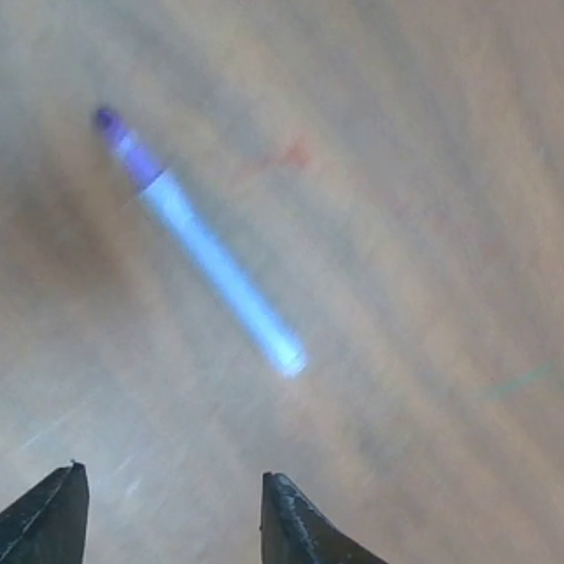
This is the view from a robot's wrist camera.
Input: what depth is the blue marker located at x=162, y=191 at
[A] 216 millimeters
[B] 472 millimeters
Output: A
